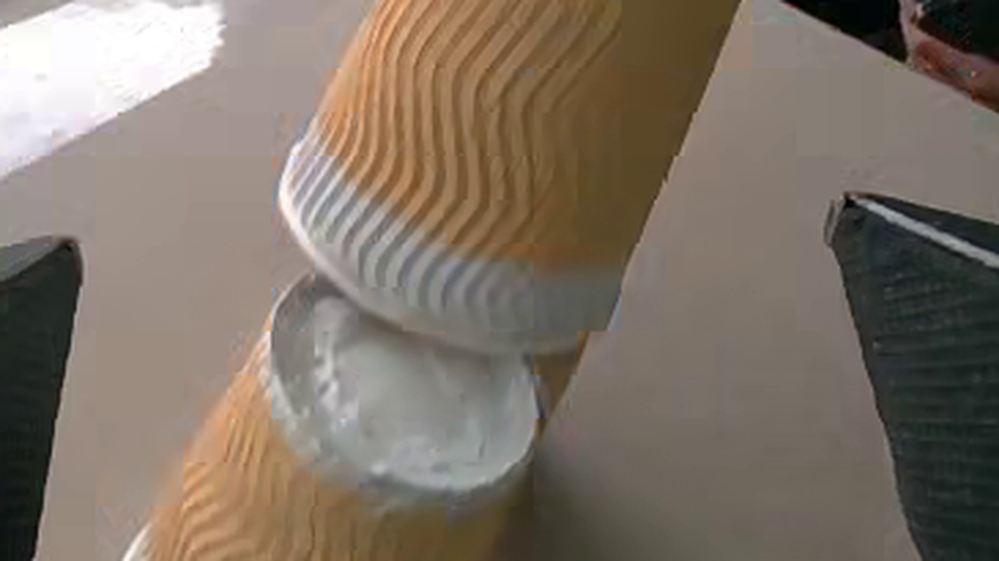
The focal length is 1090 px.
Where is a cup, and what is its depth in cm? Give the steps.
Pixel: (472, 184)
Edge pixels: (375, 4), (683, 133)
Apparent size = sqrt((683 - 375)^2 + (133 - 4)^2) = 334 px
Physical size ≈ 5.6 cm
Depth = focal length * physical size / apparent size = 1090 * 5.6 / 334 = 18.3 cm
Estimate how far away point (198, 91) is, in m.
0.408
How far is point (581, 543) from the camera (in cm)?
28.9
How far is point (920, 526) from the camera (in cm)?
8.6
